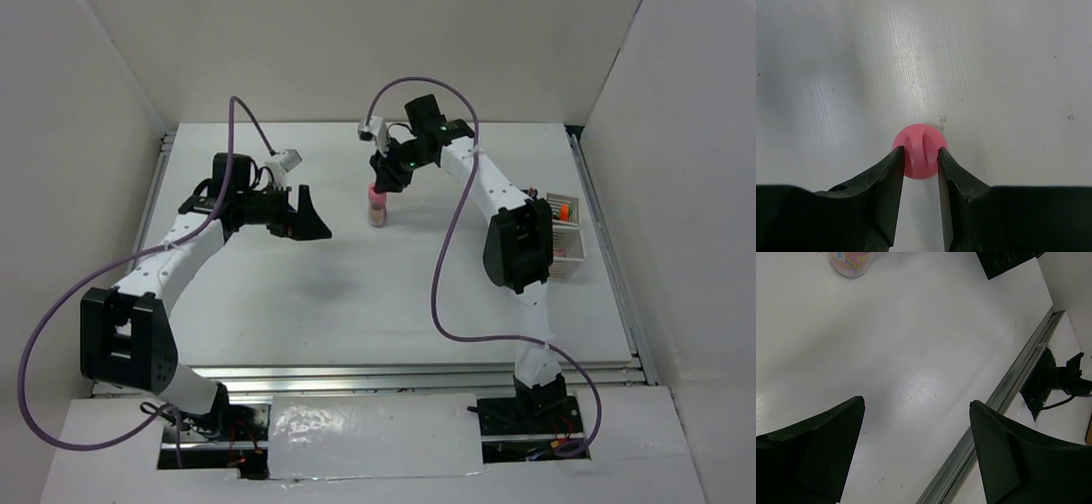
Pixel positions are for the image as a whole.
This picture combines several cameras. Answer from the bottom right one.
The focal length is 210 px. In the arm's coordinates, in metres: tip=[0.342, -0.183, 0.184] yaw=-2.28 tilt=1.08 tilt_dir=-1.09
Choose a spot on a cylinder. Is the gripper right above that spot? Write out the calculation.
Cylinder: at (850, 261)
Where the gripper would land: (851, 399)
Error right in the picture: about -0.020 m
Error up in the picture: about 0.172 m
Picture right, in the arm's axes = (cos(yaw), sin(yaw)) = (cos(-2.28), sin(-2.28)) = (-0.651, -0.759)
Picture up, in the arm's axes = (-sin(yaw), cos(yaw)) = (0.759, -0.651)
Move = error right * picture right + error up * picture up = -0.020 * (-0.651, -0.759) + 0.172 * (0.759, -0.651) = (0.144, -0.097) m
Target = tip + move = (0.342, -0.183) + (0.144, -0.097) = (0.486, -0.280) m
Length of the move = sqrt(0.144^2 + (-0.097)^2) = 0.174 m
Lined up (within 0.02 m)? 0.174 >= 0.02, so no
